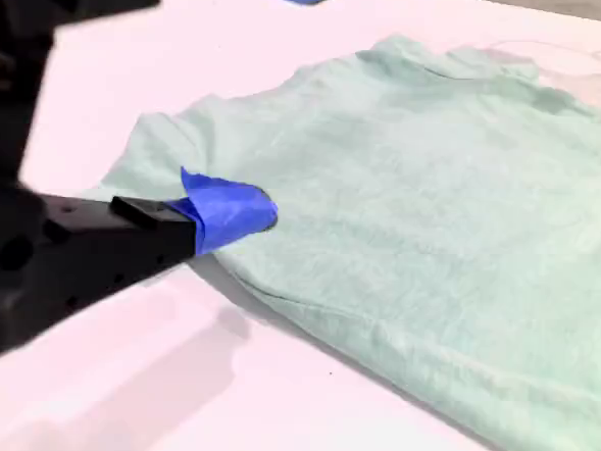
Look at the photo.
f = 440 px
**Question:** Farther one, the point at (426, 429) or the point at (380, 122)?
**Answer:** The point at (380, 122), I'd say.

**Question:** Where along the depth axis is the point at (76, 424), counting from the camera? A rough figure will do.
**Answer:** I'd estimate 5 inches.

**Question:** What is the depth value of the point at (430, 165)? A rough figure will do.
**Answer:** Close to 9 inches.

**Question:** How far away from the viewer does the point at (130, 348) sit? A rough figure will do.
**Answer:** Its depth is about 6 inches.

